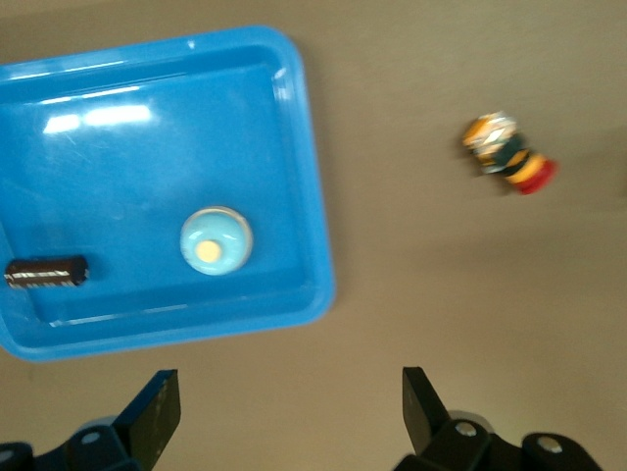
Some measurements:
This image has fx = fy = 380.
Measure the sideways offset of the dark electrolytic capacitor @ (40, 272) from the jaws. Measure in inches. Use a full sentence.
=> The arm's lateral step to align the jaws with the dark electrolytic capacitor @ (40, 272) is 9.5 inches left.
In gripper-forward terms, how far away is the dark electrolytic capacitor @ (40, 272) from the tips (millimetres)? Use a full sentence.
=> The fingertips would draw even with the dark electrolytic capacitor @ (40, 272) after a forward move of 188 millimetres.
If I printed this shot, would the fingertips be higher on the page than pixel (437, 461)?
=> Yes.
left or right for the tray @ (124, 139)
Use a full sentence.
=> Relative to the gripper, the tray @ (124, 139) is on the left.
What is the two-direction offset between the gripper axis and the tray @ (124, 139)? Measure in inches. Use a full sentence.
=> It's 6.3 inches left and 5.0 inches up in the gripper's frame.
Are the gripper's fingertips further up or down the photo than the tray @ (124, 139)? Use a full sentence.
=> In the photo, the gripper's fingertips appear further down.
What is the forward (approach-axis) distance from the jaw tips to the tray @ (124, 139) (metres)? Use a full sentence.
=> The forward offset of the tray @ (124, 139) from the gripper's fingertips along the tool axis is 0.197 metres.
